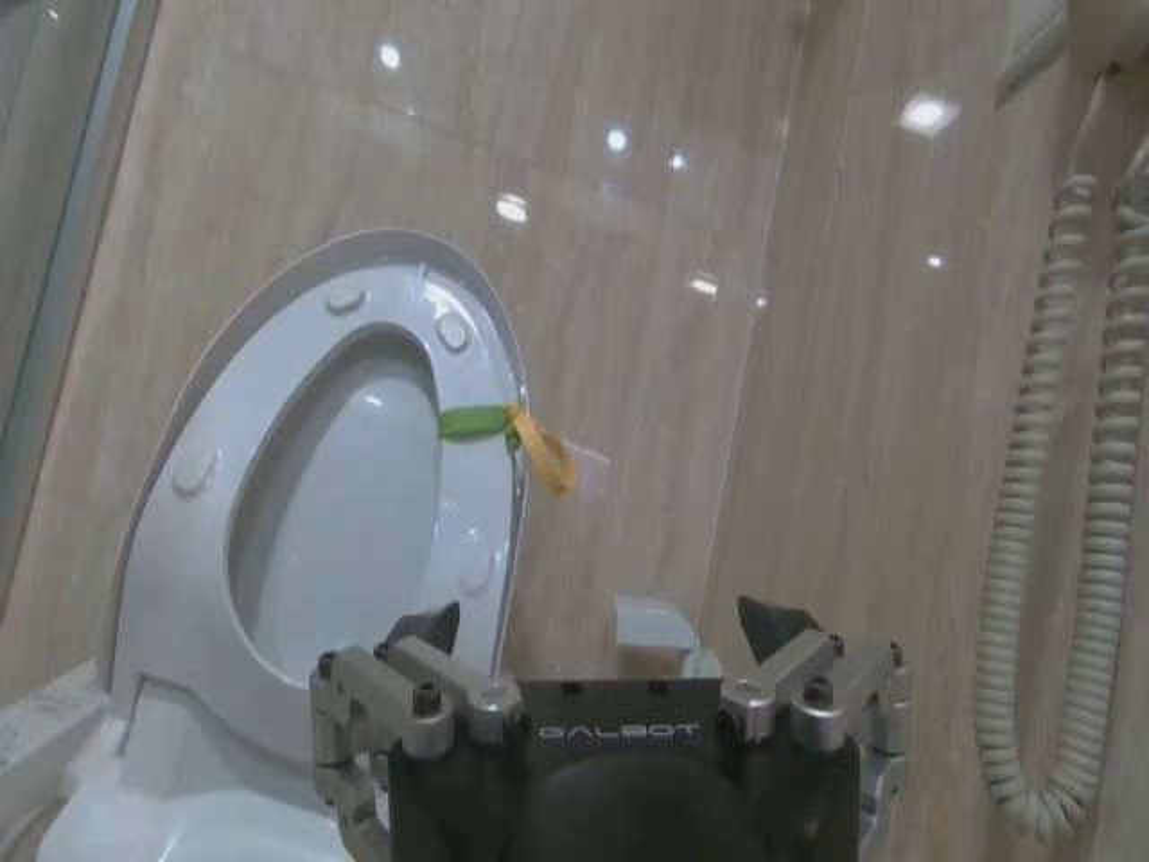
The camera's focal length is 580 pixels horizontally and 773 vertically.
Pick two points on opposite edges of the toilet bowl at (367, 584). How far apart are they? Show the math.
Real size ≈ 37.2 cm
Edges: (134, 520), (503, 622)
Size in the image = √((503 - 134)² + (622 - 520)²) = 383 px
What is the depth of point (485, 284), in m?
0.701
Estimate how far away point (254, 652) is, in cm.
57.5
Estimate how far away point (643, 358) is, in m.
0.984
